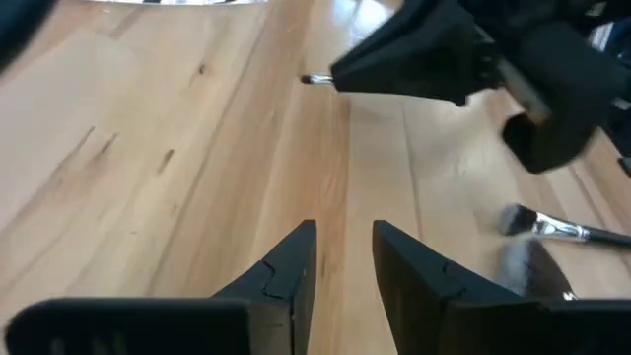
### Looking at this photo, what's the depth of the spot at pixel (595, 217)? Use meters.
Approximately 0.254 m.

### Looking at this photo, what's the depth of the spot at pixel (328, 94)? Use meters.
Approximately 0.236 m.

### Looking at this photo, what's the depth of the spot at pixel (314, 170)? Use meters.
Approximately 0.185 m.

